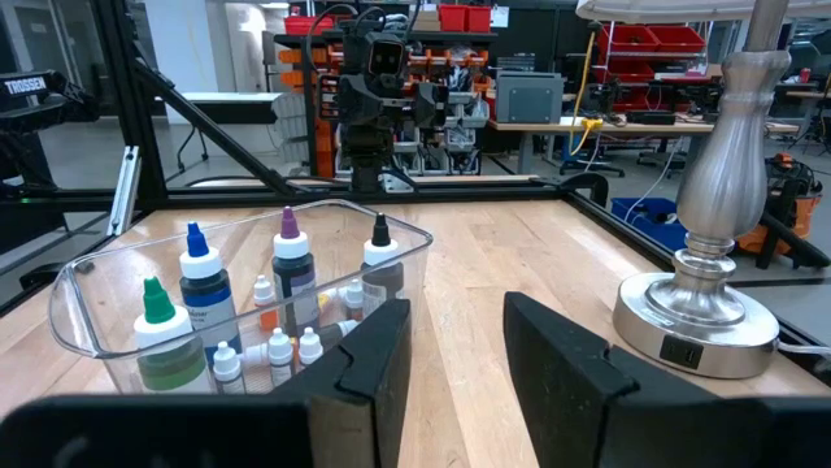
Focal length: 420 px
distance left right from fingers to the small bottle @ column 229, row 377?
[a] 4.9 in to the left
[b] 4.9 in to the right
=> [a]
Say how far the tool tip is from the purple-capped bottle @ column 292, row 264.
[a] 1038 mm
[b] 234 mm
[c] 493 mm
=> [b]
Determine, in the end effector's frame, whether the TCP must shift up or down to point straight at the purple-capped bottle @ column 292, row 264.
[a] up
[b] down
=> [b]
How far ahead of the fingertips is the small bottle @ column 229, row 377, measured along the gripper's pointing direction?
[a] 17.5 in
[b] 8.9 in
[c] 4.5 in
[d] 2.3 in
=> [c]
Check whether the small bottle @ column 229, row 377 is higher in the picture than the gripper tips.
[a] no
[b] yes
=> [a]
